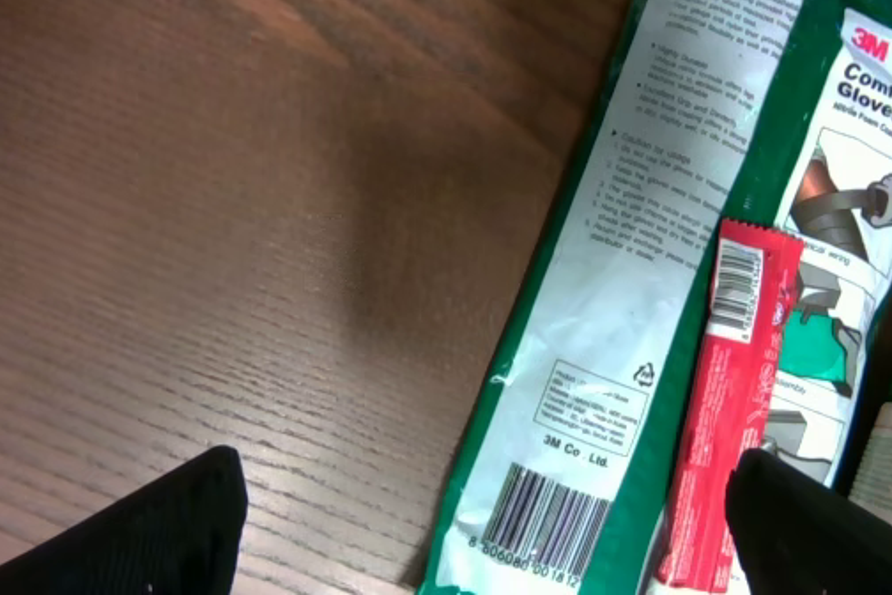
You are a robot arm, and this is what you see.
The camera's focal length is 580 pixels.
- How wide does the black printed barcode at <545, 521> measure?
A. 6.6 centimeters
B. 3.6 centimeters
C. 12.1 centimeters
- B
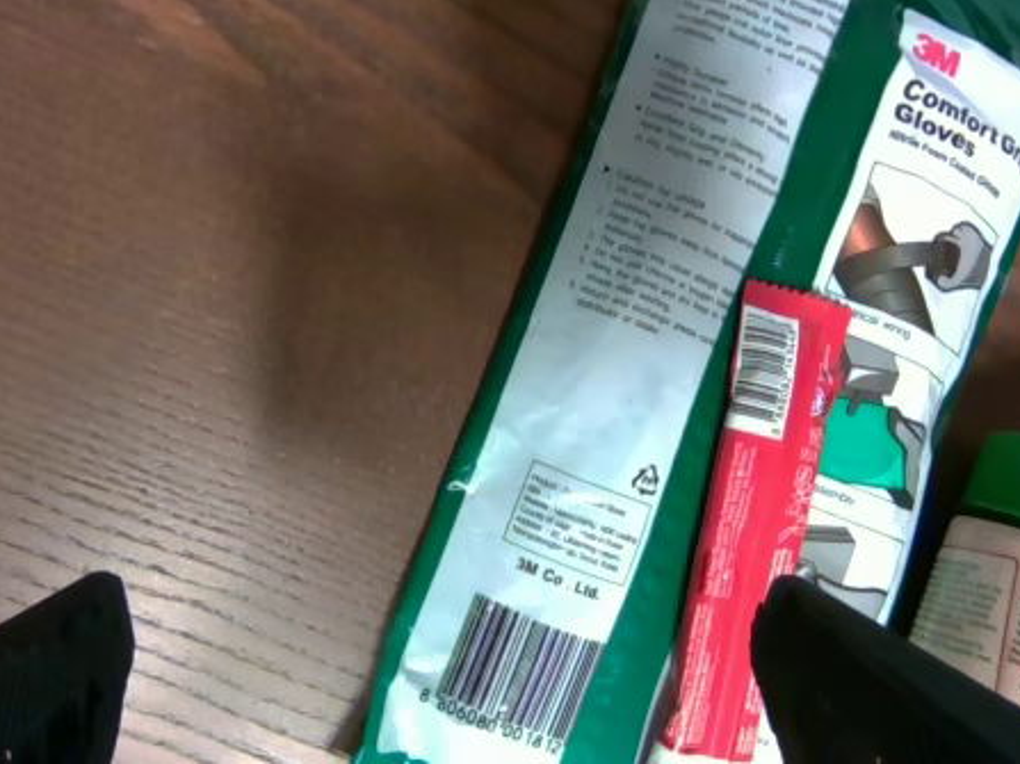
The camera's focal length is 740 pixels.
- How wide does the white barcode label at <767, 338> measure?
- 1.5 centimeters.
